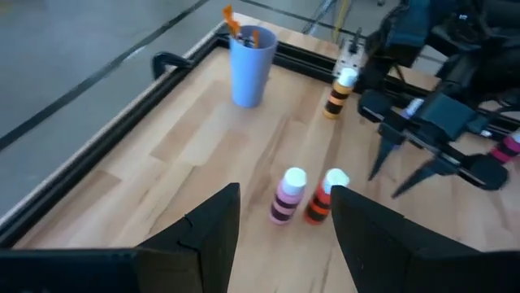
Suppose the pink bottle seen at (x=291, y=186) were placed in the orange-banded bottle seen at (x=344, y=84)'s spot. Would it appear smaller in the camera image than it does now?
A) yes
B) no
A
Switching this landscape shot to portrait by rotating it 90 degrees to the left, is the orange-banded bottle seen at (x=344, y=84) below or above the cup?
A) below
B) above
B
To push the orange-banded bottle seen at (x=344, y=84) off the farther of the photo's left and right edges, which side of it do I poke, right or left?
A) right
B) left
A
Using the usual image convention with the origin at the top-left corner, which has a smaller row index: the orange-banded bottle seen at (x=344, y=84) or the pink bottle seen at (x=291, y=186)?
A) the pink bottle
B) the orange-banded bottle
B
